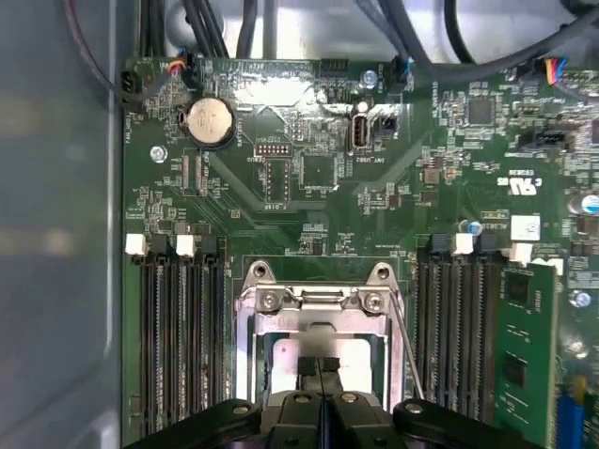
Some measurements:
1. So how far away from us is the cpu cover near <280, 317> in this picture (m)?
~0.162 m.
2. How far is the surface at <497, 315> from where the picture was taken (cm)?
~16.1 cm.
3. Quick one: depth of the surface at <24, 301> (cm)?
~10.9 cm.
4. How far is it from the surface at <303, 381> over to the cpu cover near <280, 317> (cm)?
~3.1 cm.
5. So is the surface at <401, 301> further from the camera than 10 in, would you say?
Nope.
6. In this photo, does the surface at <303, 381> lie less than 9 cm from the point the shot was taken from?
Nope.
